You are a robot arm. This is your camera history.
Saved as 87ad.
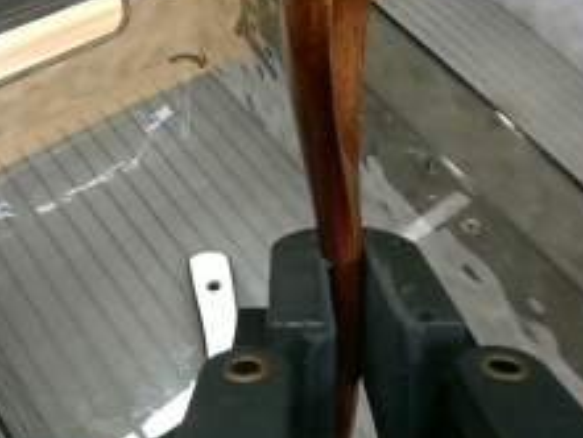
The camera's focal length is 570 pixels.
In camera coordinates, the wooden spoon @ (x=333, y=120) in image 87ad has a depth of 82 mm.
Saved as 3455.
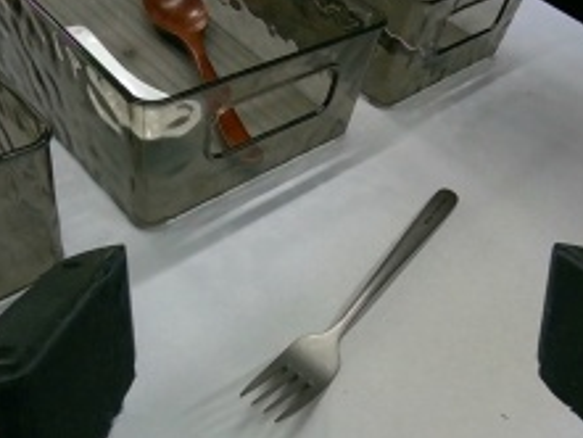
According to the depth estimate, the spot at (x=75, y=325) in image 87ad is 220 mm from the camera.
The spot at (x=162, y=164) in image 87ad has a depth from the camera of 263 mm.
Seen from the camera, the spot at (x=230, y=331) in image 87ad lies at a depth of 225 mm.
